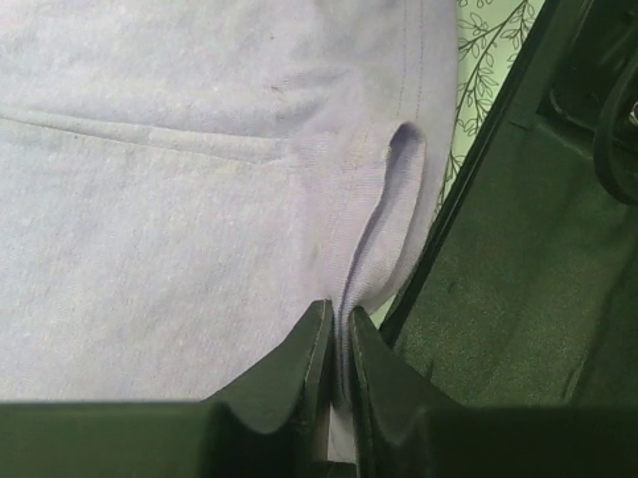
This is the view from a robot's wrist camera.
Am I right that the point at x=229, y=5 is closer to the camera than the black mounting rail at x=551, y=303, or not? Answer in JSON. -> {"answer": false}
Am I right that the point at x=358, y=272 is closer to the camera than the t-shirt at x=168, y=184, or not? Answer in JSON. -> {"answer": true}
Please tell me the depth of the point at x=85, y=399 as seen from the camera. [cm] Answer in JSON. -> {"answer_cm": 16.9}
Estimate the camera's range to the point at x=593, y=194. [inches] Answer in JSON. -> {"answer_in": 7.3}
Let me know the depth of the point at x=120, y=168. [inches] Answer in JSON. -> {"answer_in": 7.4}
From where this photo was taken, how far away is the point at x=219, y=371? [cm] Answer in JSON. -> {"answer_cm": 17.2}
